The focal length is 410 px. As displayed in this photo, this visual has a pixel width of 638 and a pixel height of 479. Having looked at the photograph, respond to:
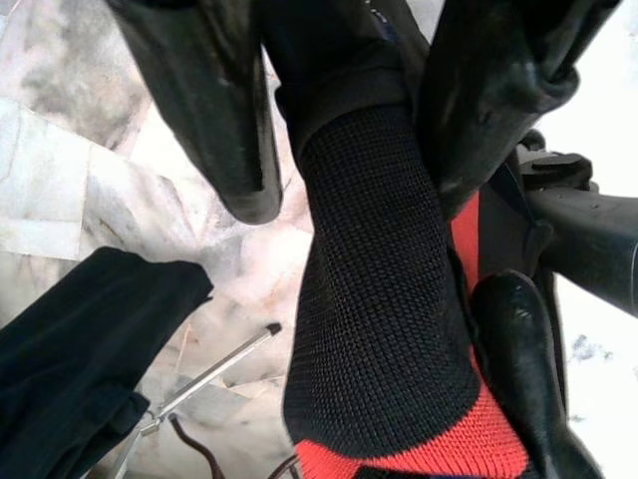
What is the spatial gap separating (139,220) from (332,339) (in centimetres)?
104.4

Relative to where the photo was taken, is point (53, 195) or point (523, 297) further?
point (53, 195)

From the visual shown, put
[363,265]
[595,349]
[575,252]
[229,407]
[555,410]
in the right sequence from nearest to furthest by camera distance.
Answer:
1. [363,265]
2. [555,410]
3. [575,252]
4. [595,349]
5. [229,407]

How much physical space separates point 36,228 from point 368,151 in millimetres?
1270

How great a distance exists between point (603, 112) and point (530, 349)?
0.799 m

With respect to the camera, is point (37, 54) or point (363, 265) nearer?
point (363, 265)

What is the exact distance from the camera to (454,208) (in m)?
0.088

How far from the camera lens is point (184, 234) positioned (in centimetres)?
98.3

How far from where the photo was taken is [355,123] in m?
0.074

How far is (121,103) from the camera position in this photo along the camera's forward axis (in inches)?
37.43

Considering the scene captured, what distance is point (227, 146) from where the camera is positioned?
78 millimetres

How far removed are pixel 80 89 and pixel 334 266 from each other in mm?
1118

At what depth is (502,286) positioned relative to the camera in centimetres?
8.7

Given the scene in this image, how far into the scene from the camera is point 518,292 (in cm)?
8.7

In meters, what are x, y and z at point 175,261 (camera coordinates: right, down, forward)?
(-0.293, 0.060, 0.817)

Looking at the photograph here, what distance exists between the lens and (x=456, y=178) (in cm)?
8.2

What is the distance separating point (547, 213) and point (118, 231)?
1.005m

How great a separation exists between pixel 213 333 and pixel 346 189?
1.066 m

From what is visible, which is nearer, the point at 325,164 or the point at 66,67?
the point at 325,164

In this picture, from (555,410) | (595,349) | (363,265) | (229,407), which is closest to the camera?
(363,265)

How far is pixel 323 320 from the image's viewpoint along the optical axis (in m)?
0.075

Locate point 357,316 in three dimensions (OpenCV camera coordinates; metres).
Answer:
(0.006, 0.014, 0.068)

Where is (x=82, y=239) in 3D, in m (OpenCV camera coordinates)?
(-0.637, 0.021, 1.073)
